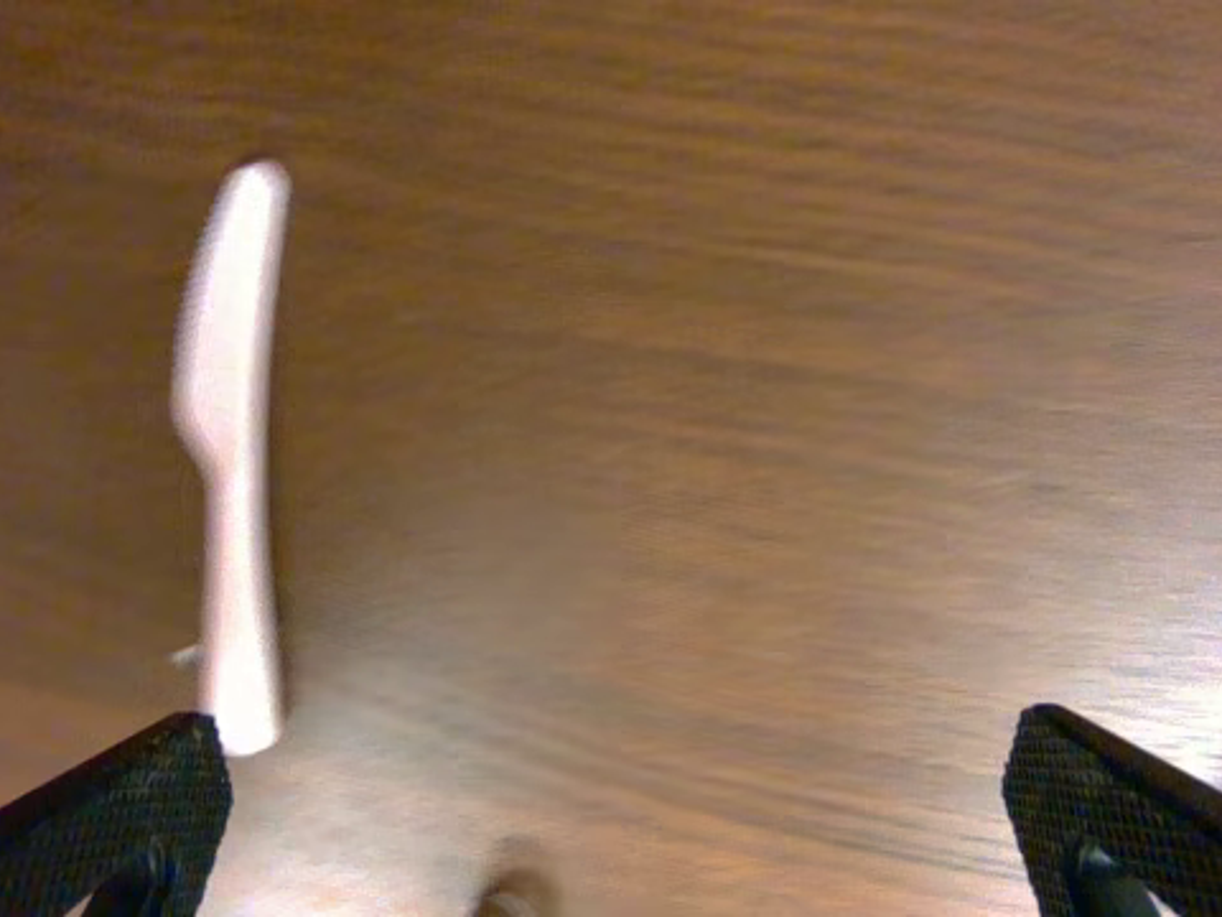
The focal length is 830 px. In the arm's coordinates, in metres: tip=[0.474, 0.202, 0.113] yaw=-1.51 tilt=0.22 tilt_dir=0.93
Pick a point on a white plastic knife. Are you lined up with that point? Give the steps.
White plastic knife: at (222, 345)
Where the gripper would land: (703, 450)
Gap right in the image ≈ -0.128 m
Gap up in the image ≈ 0.022 m
Image right, in the arm's axes = (cos(yaw), sin(yaw)) = (cos(-1.51), sin(-1.51)) = (0.061, -0.998)
Image up, in the arm's axes = (-sin(yaw), cos(yaw)) = (0.998, 0.061)
Move = gap right × image right + gap up × image up = -0.128 × (0.061, -0.998) + 0.022 × (0.998, 0.061) = (0.014, 0.129) m
New position = tip + move = (0.474, 0.202) + (0.014, 0.129) = (0.488, 0.331) m
Distance to move = √(0.014² + 0.129²) = 0.130 m
Lined up (within 0.02 m)? 0.130 ≥ 0.02, so no
